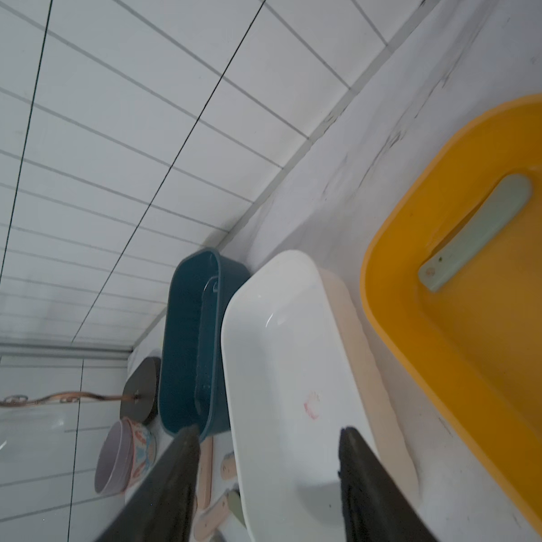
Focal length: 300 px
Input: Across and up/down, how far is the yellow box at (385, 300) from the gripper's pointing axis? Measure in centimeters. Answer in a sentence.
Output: The gripper should go 8.7cm to the right and 3.3cm down.
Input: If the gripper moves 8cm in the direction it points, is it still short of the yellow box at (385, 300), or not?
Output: yes
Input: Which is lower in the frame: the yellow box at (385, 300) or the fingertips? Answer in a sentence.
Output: In the frame, the fingertips appear lower than the yellow box at (385, 300).
